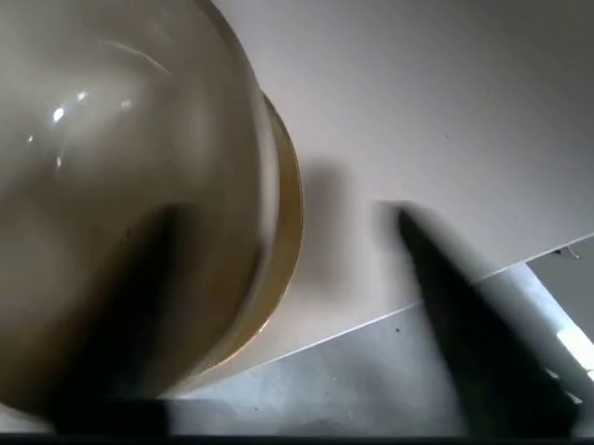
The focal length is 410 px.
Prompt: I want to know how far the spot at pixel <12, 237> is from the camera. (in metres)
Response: Depth: 0.151m.

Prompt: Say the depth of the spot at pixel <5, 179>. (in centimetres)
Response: Approximately 15.2cm.

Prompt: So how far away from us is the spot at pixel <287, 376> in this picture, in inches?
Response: Approximately 24.6in.

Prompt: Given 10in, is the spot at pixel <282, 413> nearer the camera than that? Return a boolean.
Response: false

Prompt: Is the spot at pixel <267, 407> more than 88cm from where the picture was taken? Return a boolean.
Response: false

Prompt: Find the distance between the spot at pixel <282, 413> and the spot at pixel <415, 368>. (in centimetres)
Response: Best guess: 21.0cm.

